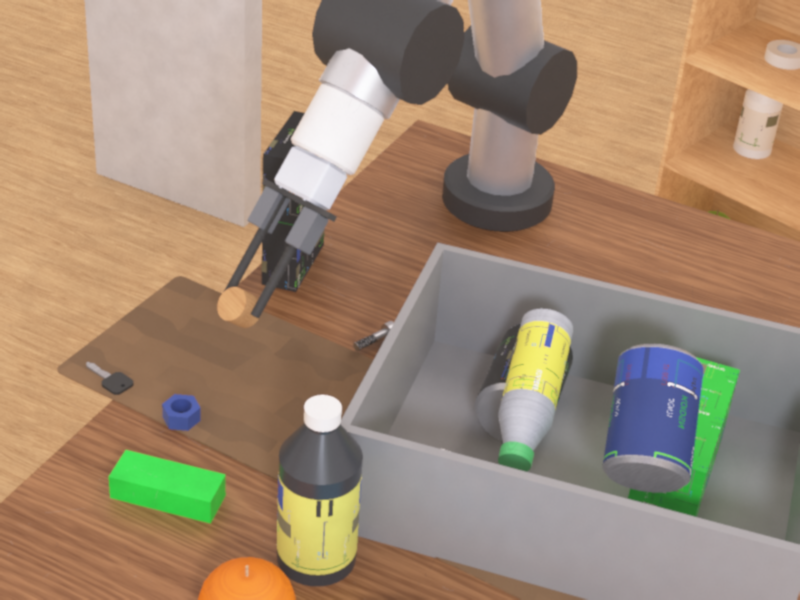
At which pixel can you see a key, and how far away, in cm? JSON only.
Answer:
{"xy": [112, 380], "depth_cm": 145.7}

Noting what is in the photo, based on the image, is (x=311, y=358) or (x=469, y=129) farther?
(x=469, y=129)

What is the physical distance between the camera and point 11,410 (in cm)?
270.8

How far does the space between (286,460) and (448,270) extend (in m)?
0.353

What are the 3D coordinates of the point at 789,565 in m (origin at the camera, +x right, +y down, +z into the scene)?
(0.312, 0.213, 1.180)

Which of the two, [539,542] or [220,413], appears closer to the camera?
[539,542]

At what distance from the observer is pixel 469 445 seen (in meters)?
1.418

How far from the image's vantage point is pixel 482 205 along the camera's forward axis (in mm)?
1701

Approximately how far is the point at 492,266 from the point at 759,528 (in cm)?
35.9

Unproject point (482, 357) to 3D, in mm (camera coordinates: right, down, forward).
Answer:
(85, 60, 1527)

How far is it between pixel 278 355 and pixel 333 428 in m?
0.333

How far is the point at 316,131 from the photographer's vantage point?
140.1 cm

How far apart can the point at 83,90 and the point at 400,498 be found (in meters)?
2.607

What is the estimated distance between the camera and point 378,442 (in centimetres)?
124.4

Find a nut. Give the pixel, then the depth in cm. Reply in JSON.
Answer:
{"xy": [181, 406], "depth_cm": 142.7}

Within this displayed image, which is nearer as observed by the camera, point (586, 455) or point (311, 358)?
point (586, 455)

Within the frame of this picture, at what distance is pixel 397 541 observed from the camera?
1.306 metres

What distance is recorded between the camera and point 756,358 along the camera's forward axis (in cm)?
143.1

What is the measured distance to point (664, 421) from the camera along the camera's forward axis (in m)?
1.226
